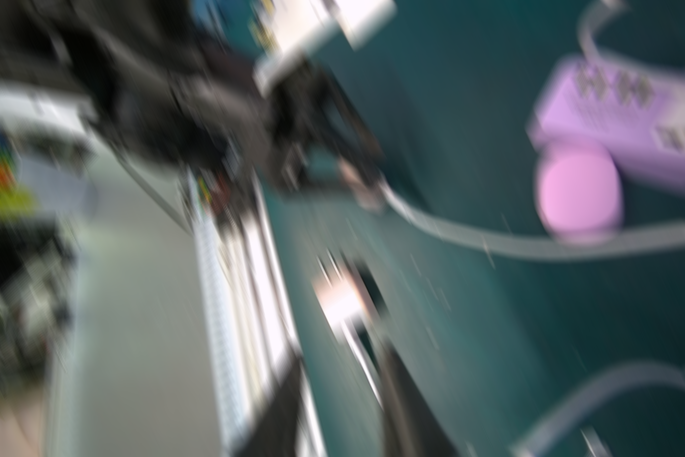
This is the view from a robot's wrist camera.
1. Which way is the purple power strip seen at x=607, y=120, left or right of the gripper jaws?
Right
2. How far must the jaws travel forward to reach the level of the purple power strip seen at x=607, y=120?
Approximately 11.9 cm
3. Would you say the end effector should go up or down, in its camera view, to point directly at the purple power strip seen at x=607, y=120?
Up
